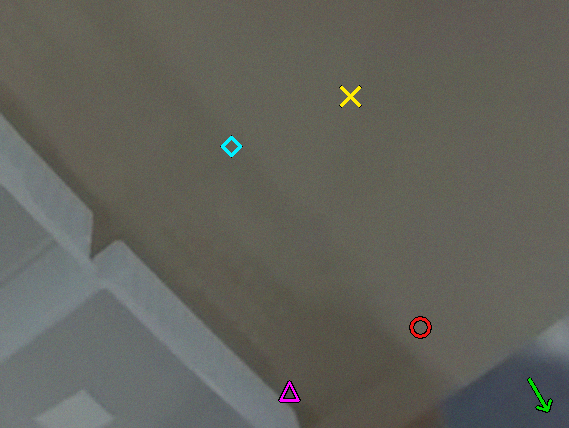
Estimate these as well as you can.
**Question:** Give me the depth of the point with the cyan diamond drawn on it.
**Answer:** 46.6 cm.

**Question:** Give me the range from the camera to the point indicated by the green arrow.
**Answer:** 184.9 cm.

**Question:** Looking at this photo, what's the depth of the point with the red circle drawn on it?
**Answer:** 53.6 cm.

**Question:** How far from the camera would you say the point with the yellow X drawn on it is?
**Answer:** 45.8 cm.

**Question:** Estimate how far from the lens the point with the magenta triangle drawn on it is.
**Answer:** 55.1 cm.

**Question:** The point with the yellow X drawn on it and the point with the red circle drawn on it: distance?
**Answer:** 18.2 cm.

